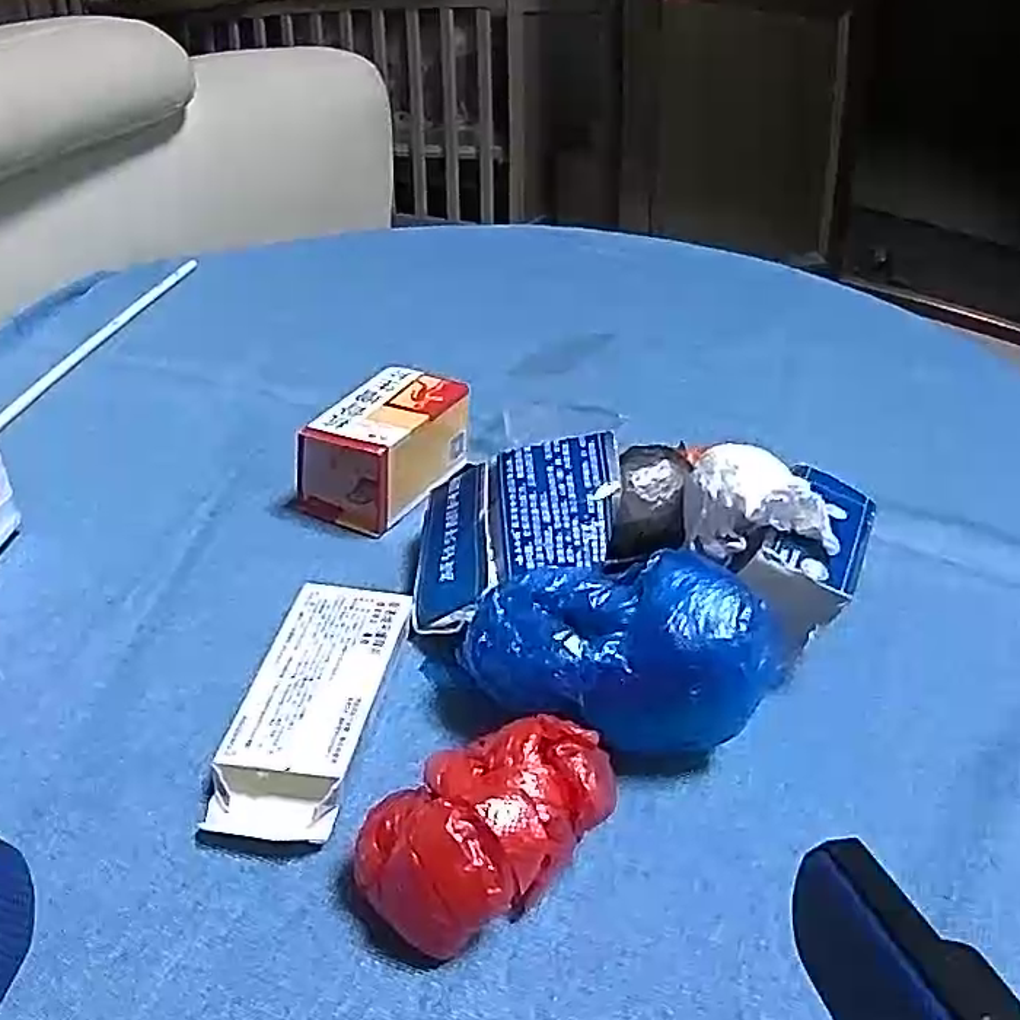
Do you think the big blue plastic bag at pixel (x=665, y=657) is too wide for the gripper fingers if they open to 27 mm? Yes
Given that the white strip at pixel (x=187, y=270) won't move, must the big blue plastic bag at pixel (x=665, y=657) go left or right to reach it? left
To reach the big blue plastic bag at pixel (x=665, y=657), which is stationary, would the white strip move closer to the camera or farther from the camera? closer
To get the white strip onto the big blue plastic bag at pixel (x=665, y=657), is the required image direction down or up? down
